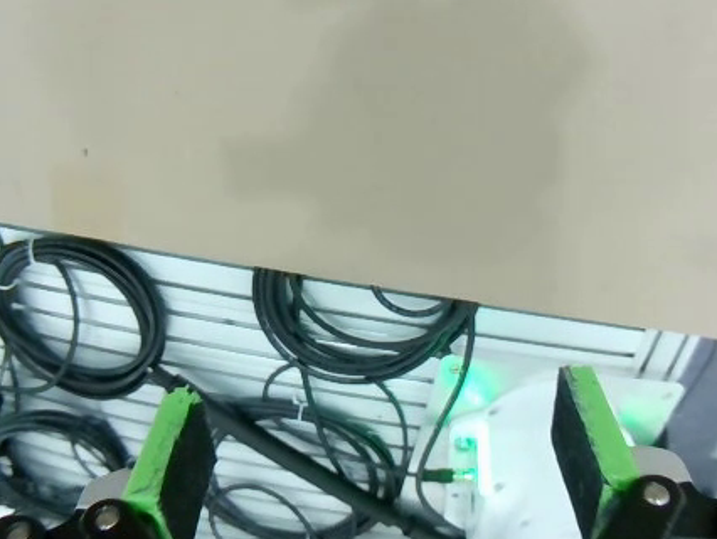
Comparing how far the point at (184, 187) and the point at (628, 86) are from the camera, the nearer is the point at (628, 86).
The distance from the camera to the point at (95, 362) minus the distance to the point at (64, 201) comes out to 24.7 centimetres.
The point at (292, 421) is at a depth of 57.7 centimetres.
